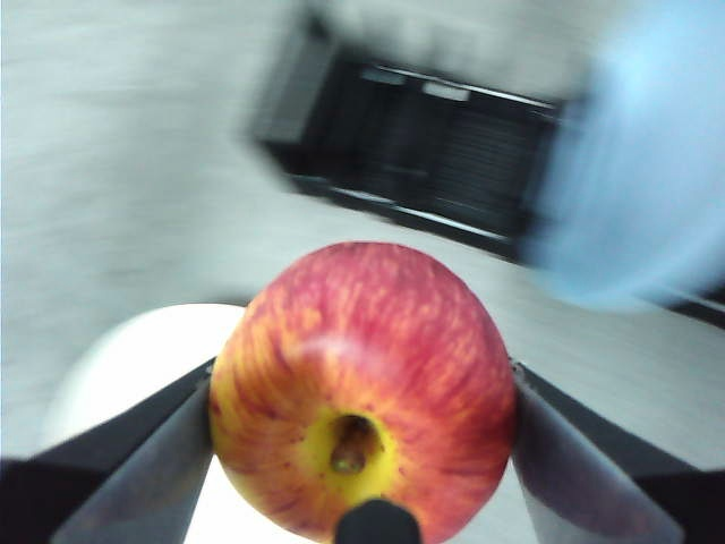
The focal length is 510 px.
How far away does the spot at [706, 519] sit from the point where this was shot? Answer in centimetres.
It's 6.5 cm away.
Measure the spot at [468, 461] to the spot at [579, 133], straight line. Answer in centimetres.
They're about 27.8 cm apart.
Who's farther from the camera here, the spot at [84, 238] or the spot at [579, 133]?
The farther one is the spot at [84, 238].
Depth of the spot at [349, 312] from the viewer? Answer in centimetres.
The spot at [349, 312] sits about 9.6 cm away.
Not the pixel distance, the real one: how far is the spot at [88, 358] from the spot at [84, 238]? Answer in centimetres.
roughly 9.7 cm
How do the spot at [88, 358] and the spot at [576, 196] compare, which is closer to the camera?
Closer: the spot at [576, 196]
I'd like the distance from the camera to the spot at [468, 461]. Answer in centimetres.
Close to 9.8 cm.
Quick check: how far is the spot at [349, 312] from the spot at [576, 196]? Answer in centimetres.
I'd say 24.0 cm.
